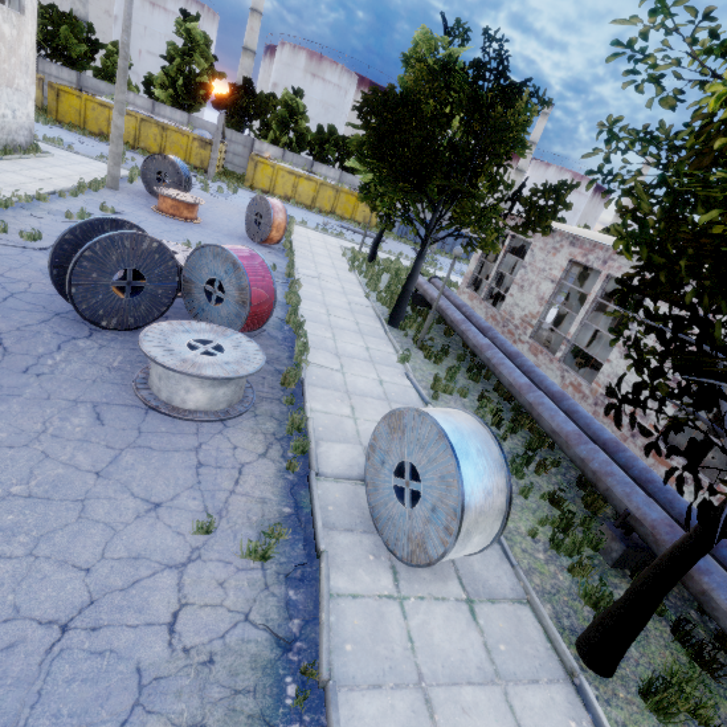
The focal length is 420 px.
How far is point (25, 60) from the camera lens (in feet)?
62.6

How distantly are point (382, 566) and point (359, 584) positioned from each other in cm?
47

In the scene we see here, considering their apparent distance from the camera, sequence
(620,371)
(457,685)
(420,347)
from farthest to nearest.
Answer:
(420,347), (620,371), (457,685)

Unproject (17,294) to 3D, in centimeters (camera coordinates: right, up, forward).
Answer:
(-701, 140, 890)

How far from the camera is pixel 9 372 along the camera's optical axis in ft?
22.2

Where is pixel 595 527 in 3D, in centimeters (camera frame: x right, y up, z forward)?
(452, -319, 807)

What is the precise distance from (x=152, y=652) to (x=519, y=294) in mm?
16210

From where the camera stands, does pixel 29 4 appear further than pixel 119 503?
Yes

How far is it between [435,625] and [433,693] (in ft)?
2.59

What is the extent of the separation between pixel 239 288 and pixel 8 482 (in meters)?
5.36

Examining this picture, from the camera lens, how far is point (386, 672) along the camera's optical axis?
4.48m

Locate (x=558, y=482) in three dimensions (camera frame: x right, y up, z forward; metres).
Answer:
(4.29, -2.62, 9.16)

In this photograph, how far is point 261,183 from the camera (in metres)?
36.0

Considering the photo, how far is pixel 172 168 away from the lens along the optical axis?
2036 cm

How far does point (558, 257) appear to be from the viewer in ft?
49.6

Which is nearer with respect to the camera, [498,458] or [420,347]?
[498,458]

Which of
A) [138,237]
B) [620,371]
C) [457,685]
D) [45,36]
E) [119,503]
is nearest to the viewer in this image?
[457,685]

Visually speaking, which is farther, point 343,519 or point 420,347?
point 420,347

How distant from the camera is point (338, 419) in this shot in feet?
28.2

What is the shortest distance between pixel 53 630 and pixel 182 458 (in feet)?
8.45

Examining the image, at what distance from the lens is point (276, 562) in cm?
524

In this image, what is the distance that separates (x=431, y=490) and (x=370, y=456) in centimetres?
142

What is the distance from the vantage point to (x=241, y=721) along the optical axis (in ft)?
12.3
